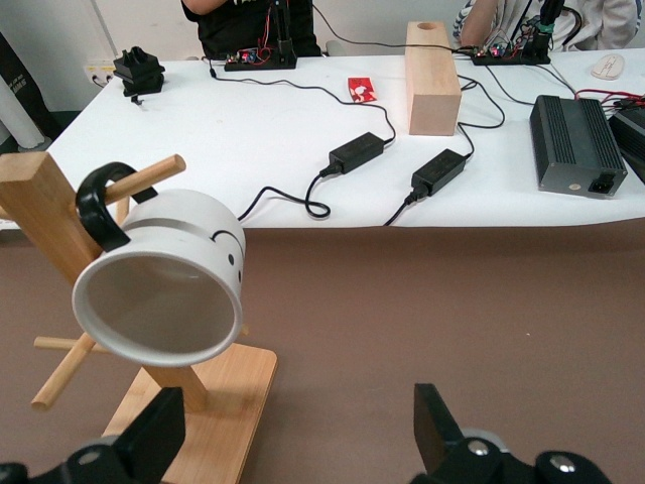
Prompt: How far are the pincers' tips from the cup at (x=162, y=291) in cm? Just the number.
Response: 15.8

Prompt: Does the TCP fall short of the post at (x=41, y=217) after 3 centimetres along its heading? Reply YES or NO.
Response: YES

Prompt: Up or down relative to the camera picture to get the arm pointing at the post at (x=41, y=217)?
Response: up

Prompt: left or right of the jaws: the post at (x=41, y=217)
Response: left

